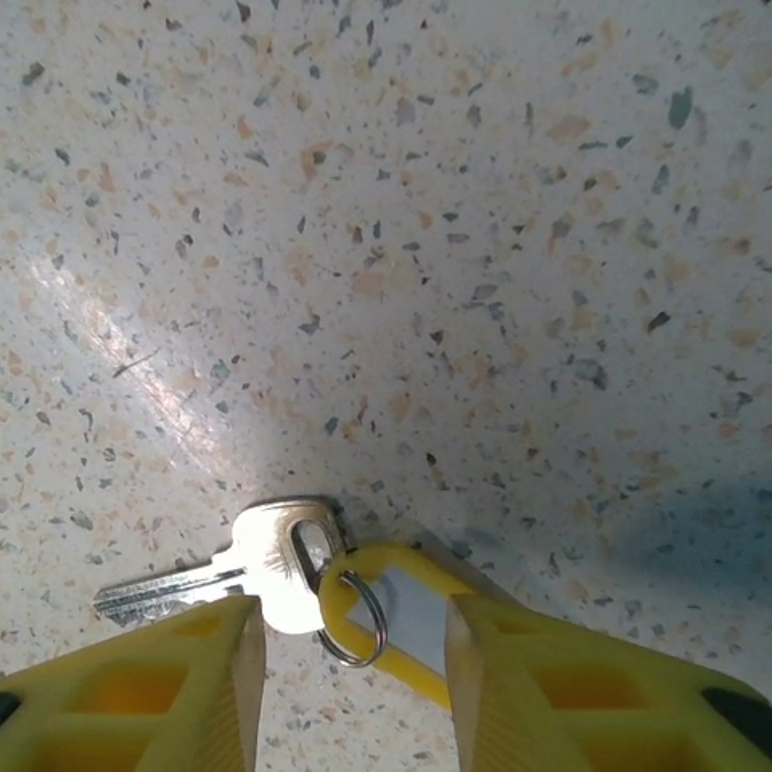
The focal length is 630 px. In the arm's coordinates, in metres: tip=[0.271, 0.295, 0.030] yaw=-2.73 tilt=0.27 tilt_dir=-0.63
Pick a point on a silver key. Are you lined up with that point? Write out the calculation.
Silver key: pixel (269, 563)
Going straight down, the gripper lands at: (366, 571)
Error right in the picture ~ -0.018 m
Error up in the picture ~ -0.002 m
Picture right, in the arm's axes = (cos(yaw), sin(yaw)) = (cos(-2.73), sin(-2.73)) = (-0.916, -0.400)
Picture up, in the arm's axes = (-sin(yaw), cos(yaw)) = (0.400, -0.916)
Move = error right * picture right + error up * picture up = -0.018 * (-0.916, -0.400) + (-0.002) * (0.400, -0.916) = (0.016, 0.009) m
Goal = tip + move = (0.271, 0.295) + (0.016, 0.009) = (0.287, 0.304) m
Length of the move = sqrt(0.016**2 + 0.009**2) = 0.018 m
Lined up (within 0.02 m)? 0.018 < 0.02, so yes
